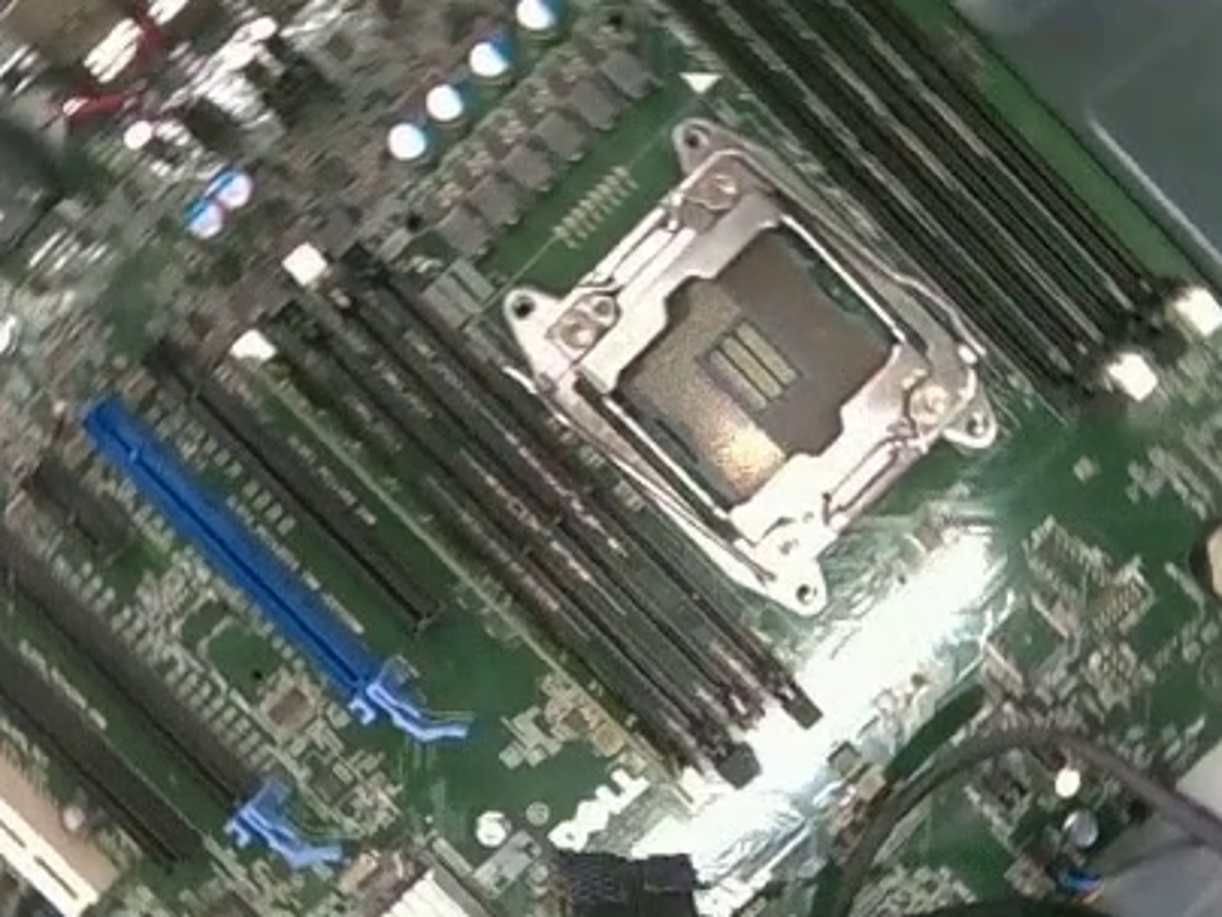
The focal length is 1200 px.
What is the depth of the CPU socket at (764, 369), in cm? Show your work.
True span ≈ 8.3 cm
Edges: (626, 238), (886, 486)
Apparent span = sqrt((886 - 626)^2 + (486 - 238)^2) = 359 px
Depth = focal length * true span / apparent span = 1200 * 8.3 / 359 = 27.7 cm
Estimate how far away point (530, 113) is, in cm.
27.6
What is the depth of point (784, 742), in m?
0.282
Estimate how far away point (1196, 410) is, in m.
0.280
